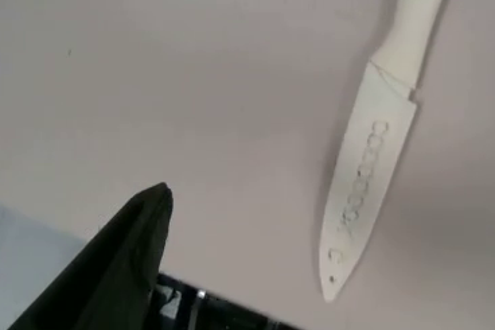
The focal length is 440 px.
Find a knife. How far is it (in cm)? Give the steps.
Pixel: (384, 112)
Edges: (348, 120), (405, 138)
Apparent size = sqrt((405 - 348)^2 + (138 - 120)^2) = 60 px
Actual size ≈ 2.5 cm
Distance from the camera = focal length * actual size / apparent size = 440 * 2.5 / 60 = 18.3 cm
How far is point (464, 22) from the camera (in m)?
0.178
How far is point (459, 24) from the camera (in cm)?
17.9
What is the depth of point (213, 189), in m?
0.206
